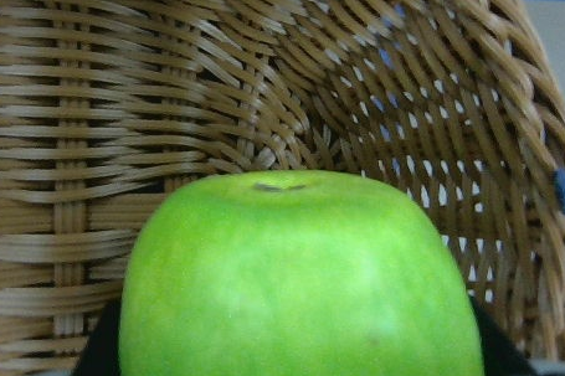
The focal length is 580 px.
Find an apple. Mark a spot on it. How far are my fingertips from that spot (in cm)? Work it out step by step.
Where the fingertips would meet: at (285, 317), depth ~ 16.0 cm
Apple: at (283, 288), depth ~ 11.5 cm
Forward = object depth - fingertip depth = 11.5 - 16.0 = -4.5 cm
Right of the fingertips ~ -0.4 cm
Down from the fingertips ~ -2.2 cm
Total distance = sqrt(forward**2 + right**2 + down**2) = sqrt((-4.5)**2 + (-0.4)**2 + (-2.2)**2) = 5.0 cm
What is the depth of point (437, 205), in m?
0.172
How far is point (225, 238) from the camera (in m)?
0.123
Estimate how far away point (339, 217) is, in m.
0.126
